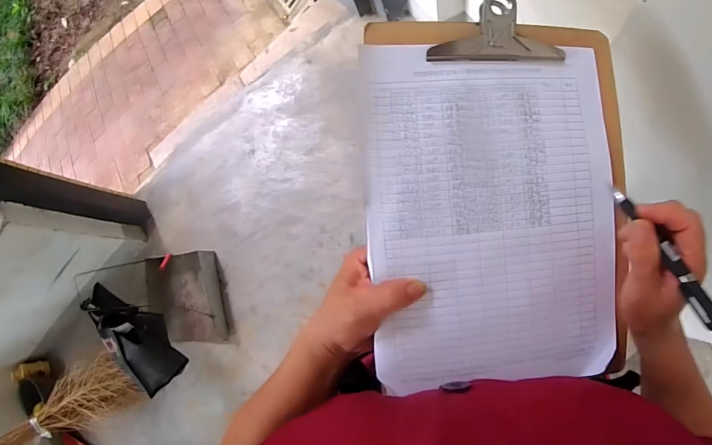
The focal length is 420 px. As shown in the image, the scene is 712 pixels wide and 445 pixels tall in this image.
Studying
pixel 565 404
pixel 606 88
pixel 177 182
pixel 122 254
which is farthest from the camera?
pixel 177 182

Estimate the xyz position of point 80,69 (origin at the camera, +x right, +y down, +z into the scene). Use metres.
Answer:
(-2.739, -1.342, 3.173)

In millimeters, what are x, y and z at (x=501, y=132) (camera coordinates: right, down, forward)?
(117, -73, 318)

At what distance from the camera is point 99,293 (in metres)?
1.197

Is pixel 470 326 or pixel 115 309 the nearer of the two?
pixel 470 326

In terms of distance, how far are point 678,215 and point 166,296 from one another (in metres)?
1.722

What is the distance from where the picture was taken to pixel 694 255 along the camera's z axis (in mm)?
214

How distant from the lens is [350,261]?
35.0 cm

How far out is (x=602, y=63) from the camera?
1.008ft

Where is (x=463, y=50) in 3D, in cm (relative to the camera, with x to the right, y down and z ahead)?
(8.6, -14.3, 31.6)

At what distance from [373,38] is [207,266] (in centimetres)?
137.9

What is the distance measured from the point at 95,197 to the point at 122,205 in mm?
130

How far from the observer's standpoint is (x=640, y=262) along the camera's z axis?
0.234 metres

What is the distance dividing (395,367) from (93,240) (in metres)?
1.514

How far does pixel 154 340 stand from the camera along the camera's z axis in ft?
3.930

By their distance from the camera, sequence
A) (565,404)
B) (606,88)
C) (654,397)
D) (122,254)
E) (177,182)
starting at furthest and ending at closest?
(177,182) > (122,254) > (606,88) > (654,397) > (565,404)

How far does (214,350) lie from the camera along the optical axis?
155.5 centimetres

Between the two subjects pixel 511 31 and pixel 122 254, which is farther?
pixel 122 254

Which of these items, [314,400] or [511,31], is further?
[314,400]

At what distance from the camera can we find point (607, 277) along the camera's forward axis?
1.013ft

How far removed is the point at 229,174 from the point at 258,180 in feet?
0.496

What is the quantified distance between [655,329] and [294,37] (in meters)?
2.117

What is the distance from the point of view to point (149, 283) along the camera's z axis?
1537 millimetres
